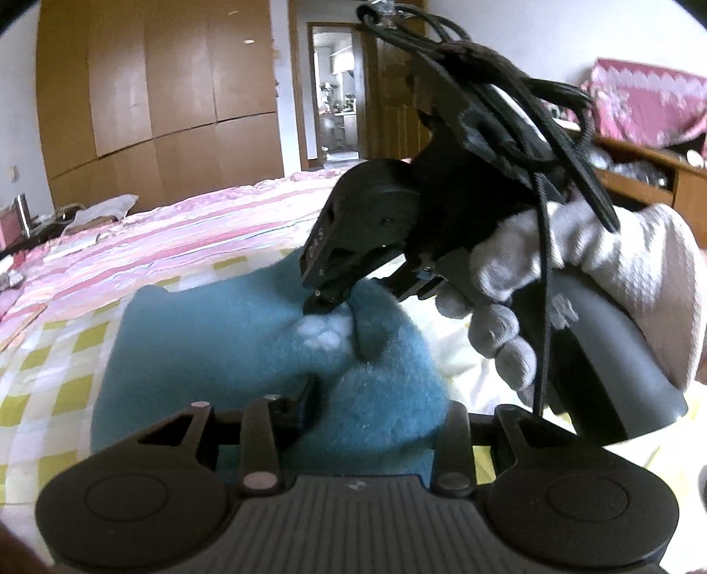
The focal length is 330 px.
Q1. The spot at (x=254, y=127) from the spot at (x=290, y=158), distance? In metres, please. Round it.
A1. 0.41 metres

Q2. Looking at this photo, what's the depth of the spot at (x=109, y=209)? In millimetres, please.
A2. 1024 millimetres

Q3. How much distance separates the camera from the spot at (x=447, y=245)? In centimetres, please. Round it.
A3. 14 centimetres

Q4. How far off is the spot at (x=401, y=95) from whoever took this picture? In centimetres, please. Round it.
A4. 225 centimetres

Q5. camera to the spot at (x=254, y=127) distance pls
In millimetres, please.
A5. 1831 millimetres

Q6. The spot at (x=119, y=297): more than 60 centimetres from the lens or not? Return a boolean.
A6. false

